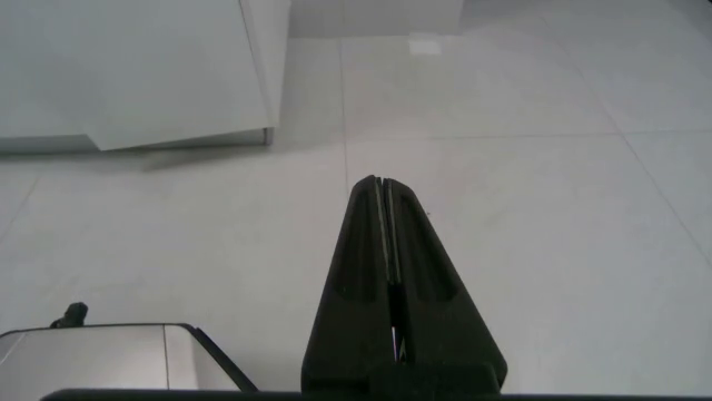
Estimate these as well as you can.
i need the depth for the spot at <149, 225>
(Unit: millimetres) 816
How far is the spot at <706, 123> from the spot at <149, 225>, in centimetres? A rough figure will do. 144
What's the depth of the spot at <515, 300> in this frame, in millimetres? 707
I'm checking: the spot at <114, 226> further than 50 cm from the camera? yep
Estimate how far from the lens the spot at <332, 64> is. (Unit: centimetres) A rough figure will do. 112
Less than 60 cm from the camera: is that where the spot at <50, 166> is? nope
